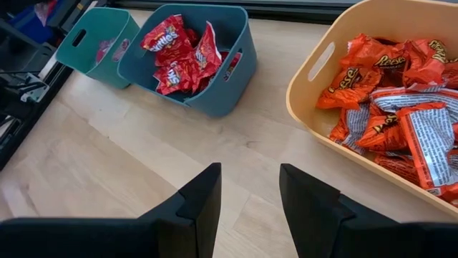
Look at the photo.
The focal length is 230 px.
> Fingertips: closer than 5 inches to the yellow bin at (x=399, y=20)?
No.
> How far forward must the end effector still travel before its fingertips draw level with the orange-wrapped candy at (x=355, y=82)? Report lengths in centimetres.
14.6
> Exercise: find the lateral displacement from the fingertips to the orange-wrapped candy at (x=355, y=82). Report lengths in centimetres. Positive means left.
-11.9
